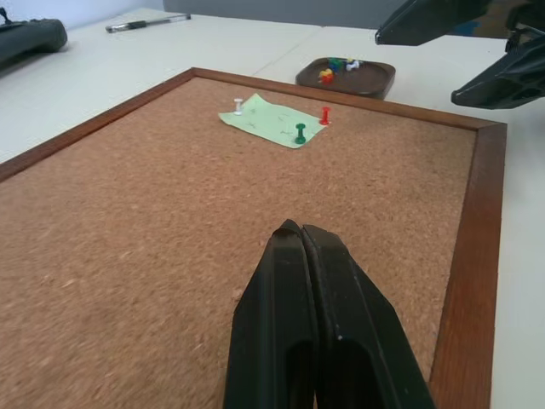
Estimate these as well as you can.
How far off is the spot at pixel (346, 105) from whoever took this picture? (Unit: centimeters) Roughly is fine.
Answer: around 28 centimeters
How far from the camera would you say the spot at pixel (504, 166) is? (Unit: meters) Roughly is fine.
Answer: around 0.22 meters
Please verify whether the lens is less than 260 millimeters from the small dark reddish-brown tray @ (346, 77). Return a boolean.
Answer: false
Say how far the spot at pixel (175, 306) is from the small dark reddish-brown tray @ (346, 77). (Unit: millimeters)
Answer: around 277 millimeters
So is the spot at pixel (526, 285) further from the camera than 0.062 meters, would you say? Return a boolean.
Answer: true
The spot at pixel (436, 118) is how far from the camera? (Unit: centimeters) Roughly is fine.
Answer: around 25 centimeters
